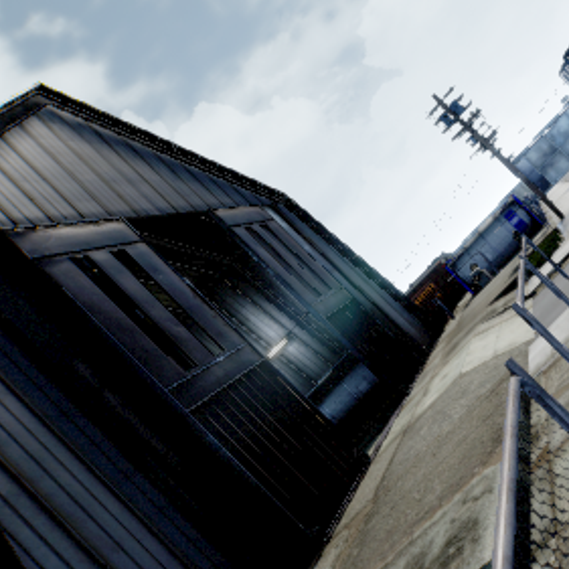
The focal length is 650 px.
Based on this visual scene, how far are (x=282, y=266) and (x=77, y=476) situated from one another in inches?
583

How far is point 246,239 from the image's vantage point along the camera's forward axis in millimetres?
26139

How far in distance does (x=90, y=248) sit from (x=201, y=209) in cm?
810

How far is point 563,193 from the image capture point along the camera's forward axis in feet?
159

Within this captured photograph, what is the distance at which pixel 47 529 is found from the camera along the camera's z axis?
38.2 feet

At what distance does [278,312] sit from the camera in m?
35.9

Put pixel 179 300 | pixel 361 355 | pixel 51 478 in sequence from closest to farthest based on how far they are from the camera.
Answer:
pixel 51 478, pixel 179 300, pixel 361 355

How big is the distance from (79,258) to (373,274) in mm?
19023

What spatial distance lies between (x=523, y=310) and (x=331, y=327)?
19599 millimetres

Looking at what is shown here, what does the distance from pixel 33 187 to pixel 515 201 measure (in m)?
31.4

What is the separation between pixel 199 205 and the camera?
86.0 ft

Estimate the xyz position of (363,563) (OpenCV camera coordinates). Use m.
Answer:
(1.37, 4.57, 10.81)

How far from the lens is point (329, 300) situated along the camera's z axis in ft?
88.5

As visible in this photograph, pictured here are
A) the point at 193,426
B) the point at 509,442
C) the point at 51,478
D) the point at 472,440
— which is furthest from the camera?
the point at 193,426

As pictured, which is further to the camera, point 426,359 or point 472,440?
point 426,359

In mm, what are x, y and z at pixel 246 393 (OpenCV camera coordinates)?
(-868, 2887, 18002)

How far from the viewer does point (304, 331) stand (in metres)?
36.0

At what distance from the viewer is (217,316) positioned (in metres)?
20.1

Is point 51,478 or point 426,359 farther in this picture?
point 426,359

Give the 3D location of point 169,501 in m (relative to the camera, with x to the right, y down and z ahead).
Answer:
(-2.12, 4.23, 13.65)

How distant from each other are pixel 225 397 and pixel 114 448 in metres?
3.93

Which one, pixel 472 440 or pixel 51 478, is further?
pixel 51 478

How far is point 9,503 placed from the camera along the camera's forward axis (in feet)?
38.1
